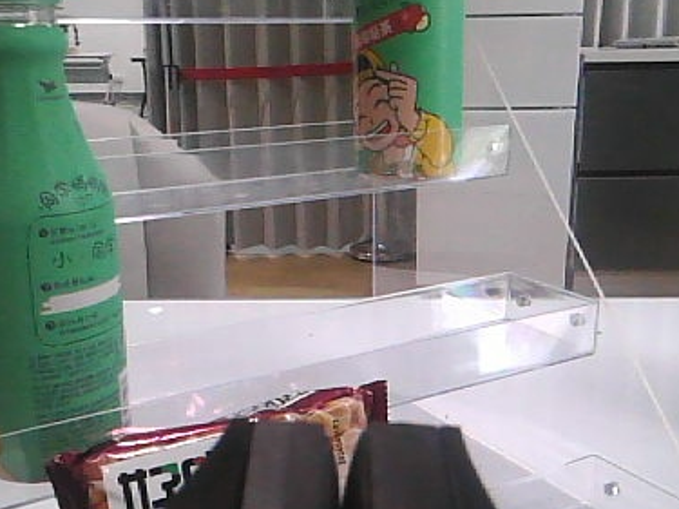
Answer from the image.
I'm trying to figure out if the point at (422, 48) or the point at (516, 0) is closer to the camera. Which?
A. the point at (422, 48)
B. the point at (516, 0)
A.

Please tell me whether the point at (553, 22) or the point at (464, 495) is farther from the camera.
A. the point at (464, 495)
B. the point at (553, 22)
B.

Please estimate how far the point at (667, 433) lies from the point at (553, 22).
A. 197 centimeters
B. 137 centimeters
C. 403 centimeters
D. 282 centimeters
D.

Compute the depth of the point at (667, 433) in camera coordinates.
A. 126 centimeters
B. 63 centimeters
C. 31 centimeters
B.

distance from the point at (464, 495) to the point at (516, 0)?
A. 612 centimeters
B. 177 centimeters
C. 95 centimeters
D. 329 centimeters
D.

Distance of the point at (422, 48) relative to the point at (332, 457)?
A. 42 centimeters
B. 174 centimeters
C. 85 centimeters
D. 356 centimeters
A.

